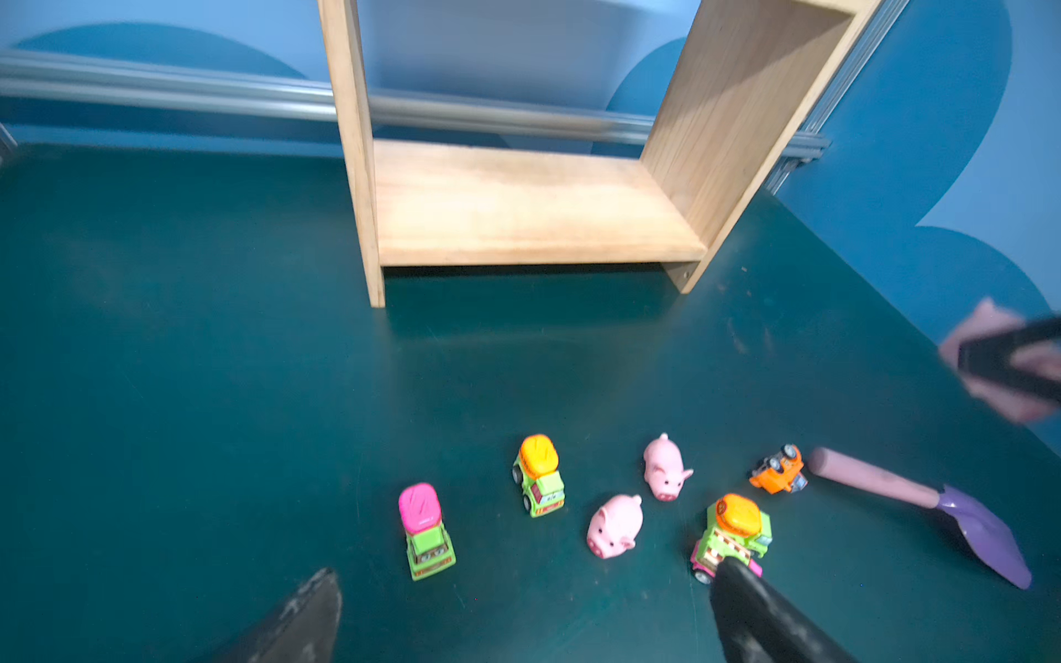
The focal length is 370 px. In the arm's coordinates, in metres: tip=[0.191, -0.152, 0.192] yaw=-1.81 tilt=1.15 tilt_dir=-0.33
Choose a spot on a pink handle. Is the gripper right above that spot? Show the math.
Pink handle: pixel (881, 479)
Going straight down, the gripper lands at: (462, 645)
Error right in the picture ≈ 0.381 m
Error up in the picture ≈ 0.118 m
Picture right, in the arm's axes = (cos(yaw), sin(yaw)) = (cos(-1.81), sin(-1.81)) = (-0.237, -0.972)
Picture up, in the arm's axes = (-sin(yaw), cos(yaw)) = (0.972, -0.237)
Move = error right × picture right + error up × picture up = 0.381 × (-0.237, -0.972) + 0.118 × (0.972, -0.237) = (0.024, -0.398) m
Goal = tip + move = (0.191, -0.152) + (0.024, -0.398) = (0.215, -0.550) m
Distance to move = √(0.024² + (-0.398)²) = 0.399 m
Lined up (within 0.02 m)? 0.399 ≥ 0.02, so no
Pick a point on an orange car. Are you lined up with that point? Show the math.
Orange car: pixel (777, 468)
Going straight down, the gripper lands at: (462, 645)
Error right in the picture ≈ 0.269 m
Error up in the picture ≈ 0.119 m
Picture right, in the arm's axes = (cos(yaw), sin(yaw)) = (cos(-1.81), sin(-1.81)) = (-0.237, -0.972)
Picture up, in the arm's axes = (-sin(yaw), cos(yaw)) = (0.972, -0.237)
Move = error right × picture right + error up × picture up = 0.269 × (-0.237, -0.972) + 0.119 × (0.972, -0.237) = (0.052, -0.290) m
Goal = tip + move = (0.191, -0.152) + (0.052, -0.290) = (0.243, -0.442) m
Distance to move = √(0.052² + (-0.290)²) = 0.295 m
Lined up (within 0.02 m)? 0.295 ≥ 0.02, so no
